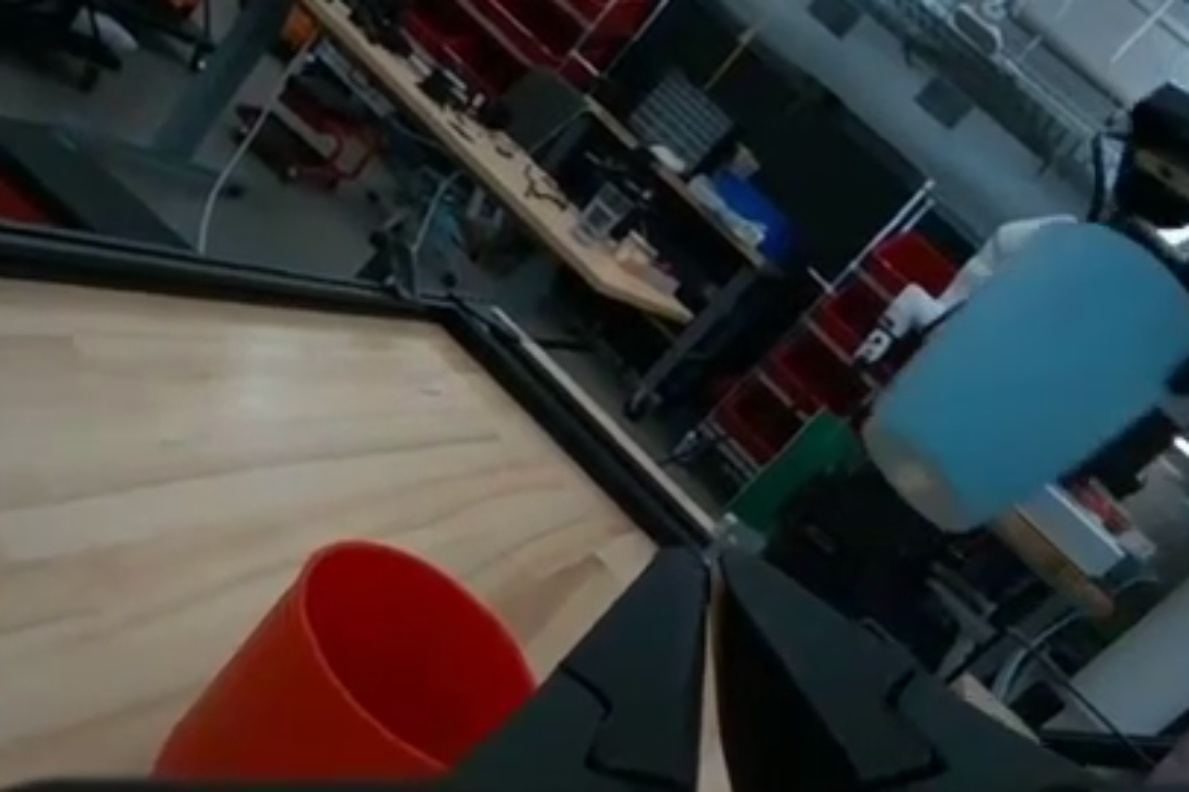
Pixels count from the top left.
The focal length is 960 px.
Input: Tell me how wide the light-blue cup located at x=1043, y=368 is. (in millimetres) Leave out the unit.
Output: 69
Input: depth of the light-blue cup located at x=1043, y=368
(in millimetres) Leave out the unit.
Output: 325
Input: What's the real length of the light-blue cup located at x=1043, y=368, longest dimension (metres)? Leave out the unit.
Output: 0.117
